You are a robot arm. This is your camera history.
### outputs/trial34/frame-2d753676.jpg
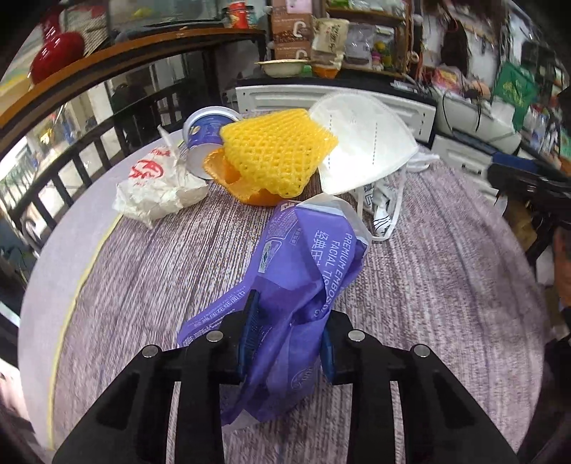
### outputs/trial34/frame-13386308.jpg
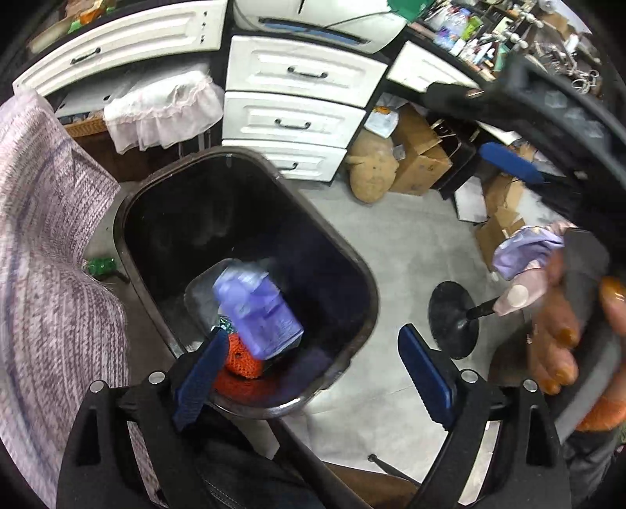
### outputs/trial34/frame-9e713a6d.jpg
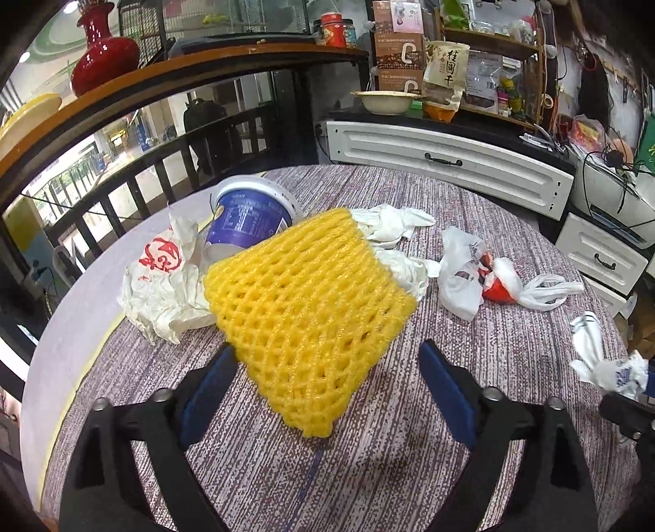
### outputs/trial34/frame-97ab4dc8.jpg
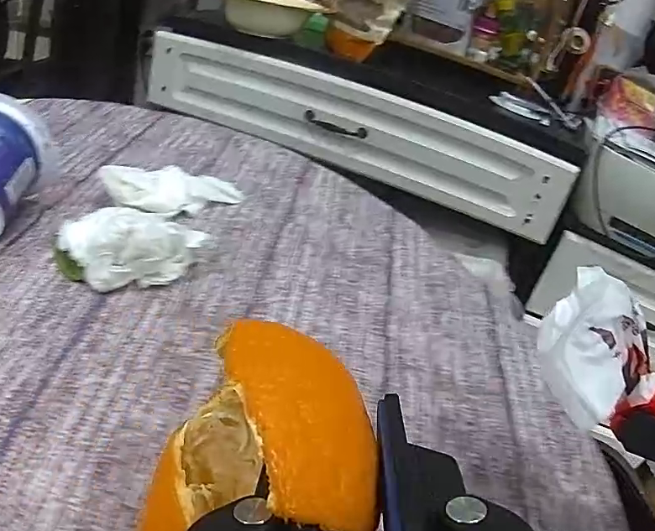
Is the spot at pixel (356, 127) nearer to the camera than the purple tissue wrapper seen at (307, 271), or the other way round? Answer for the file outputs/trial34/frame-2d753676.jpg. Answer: The purple tissue wrapper seen at (307, 271)
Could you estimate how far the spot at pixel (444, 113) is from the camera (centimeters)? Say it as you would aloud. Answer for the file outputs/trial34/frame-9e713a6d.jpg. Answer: Fifty-four centimetres
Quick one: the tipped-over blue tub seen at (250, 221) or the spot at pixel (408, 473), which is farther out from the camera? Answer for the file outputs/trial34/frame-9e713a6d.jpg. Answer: The tipped-over blue tub seen at (250, 221)
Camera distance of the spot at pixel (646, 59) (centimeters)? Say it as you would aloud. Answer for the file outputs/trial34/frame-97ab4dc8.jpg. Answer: Ninety-one centimetres
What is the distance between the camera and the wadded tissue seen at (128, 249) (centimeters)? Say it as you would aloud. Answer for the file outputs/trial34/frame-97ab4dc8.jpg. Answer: Twenty-eight centimetres
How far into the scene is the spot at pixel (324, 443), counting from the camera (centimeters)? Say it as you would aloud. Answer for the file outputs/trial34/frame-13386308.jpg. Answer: Sixty centimetres
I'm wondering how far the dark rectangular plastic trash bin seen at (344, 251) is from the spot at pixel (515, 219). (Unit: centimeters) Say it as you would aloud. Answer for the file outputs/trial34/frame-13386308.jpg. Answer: One hundred fifty-seven centimetres
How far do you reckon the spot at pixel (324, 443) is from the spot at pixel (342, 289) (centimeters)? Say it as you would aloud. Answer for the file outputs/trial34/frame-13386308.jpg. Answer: Sixty-one centimetres
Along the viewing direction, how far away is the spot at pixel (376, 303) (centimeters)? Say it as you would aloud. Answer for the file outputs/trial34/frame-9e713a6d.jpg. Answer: Ten centimetres
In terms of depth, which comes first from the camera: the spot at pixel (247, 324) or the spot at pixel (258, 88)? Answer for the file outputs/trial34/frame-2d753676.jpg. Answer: The spot at pixel (247, 324)
